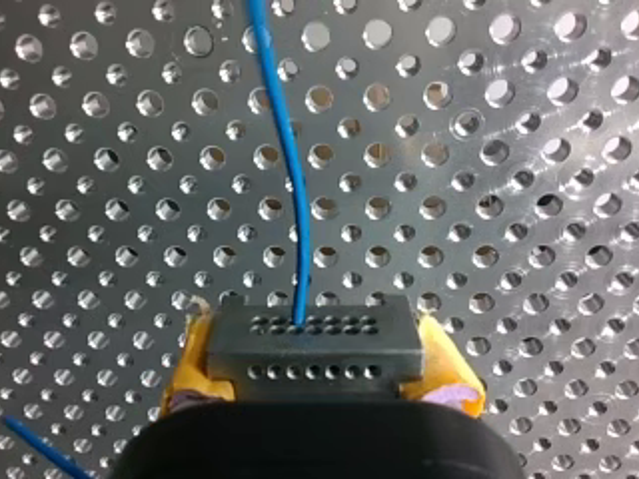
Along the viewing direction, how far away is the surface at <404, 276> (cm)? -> approximately 23.9 centimetres
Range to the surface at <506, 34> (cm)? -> approximately 19.7 centimetres
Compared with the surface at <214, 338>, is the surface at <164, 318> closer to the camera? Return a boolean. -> false
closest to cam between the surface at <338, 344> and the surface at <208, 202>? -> the surface at <338, 344>
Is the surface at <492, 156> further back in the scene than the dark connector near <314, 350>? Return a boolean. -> true
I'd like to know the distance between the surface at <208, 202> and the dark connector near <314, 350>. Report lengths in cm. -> approximately 12.7 centimetres
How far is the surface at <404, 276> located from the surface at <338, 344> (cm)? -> approximately 12.8 centimetres
